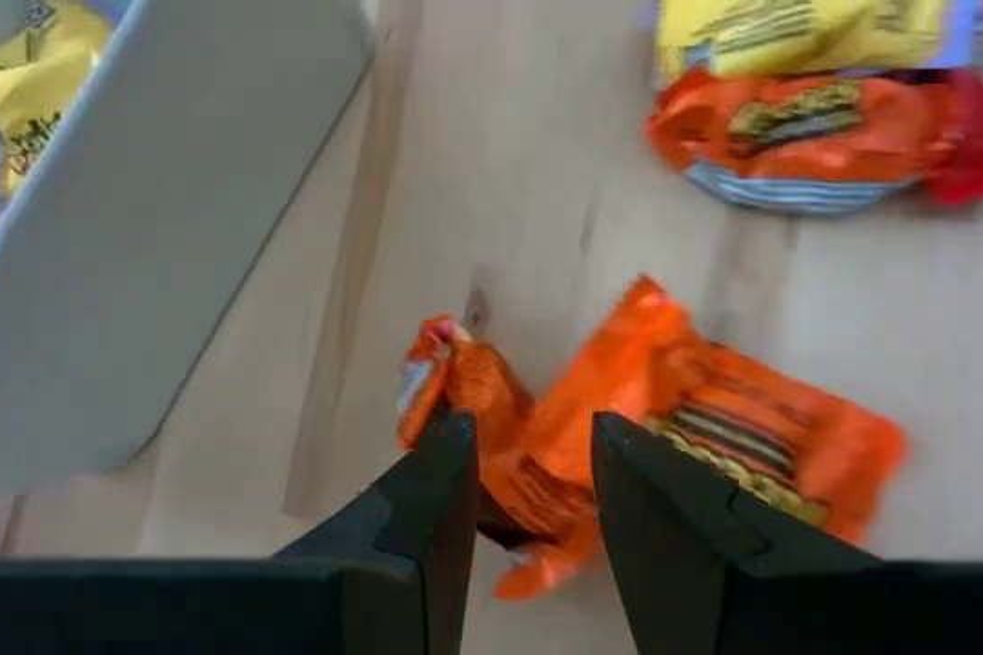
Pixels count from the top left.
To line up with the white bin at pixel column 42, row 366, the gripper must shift left.
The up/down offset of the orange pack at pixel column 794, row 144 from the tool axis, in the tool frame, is 2.0 inches up.
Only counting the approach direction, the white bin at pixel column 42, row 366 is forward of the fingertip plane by 0.9 inches.
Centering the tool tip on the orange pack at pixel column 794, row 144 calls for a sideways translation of 2.7 inches right.
